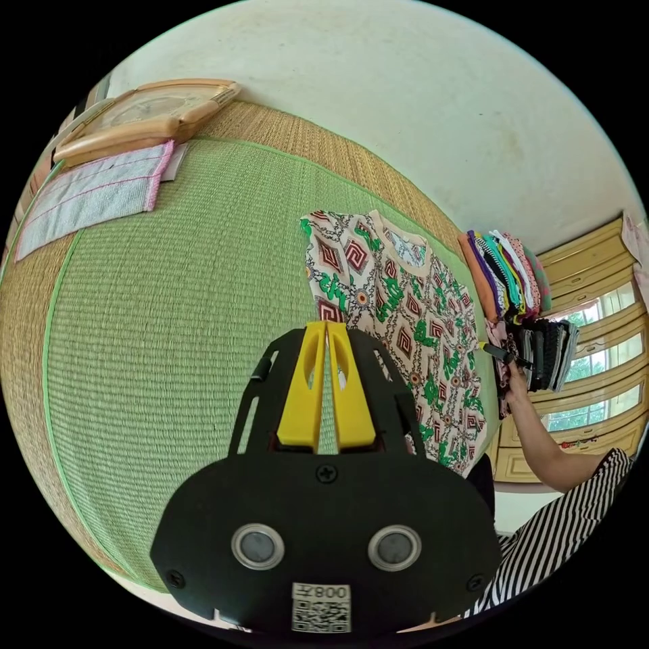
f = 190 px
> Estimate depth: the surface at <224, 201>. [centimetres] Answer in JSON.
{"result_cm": 22.3}
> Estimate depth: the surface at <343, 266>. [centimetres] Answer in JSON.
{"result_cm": 30.3}
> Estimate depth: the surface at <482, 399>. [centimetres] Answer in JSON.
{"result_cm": 52.7}
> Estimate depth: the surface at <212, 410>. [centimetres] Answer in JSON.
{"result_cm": 17.2}
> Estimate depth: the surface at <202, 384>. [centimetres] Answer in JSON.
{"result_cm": 17.4}
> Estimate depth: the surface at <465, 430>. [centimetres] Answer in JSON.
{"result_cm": 41.5}
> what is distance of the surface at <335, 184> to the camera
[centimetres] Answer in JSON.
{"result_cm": 36.1}
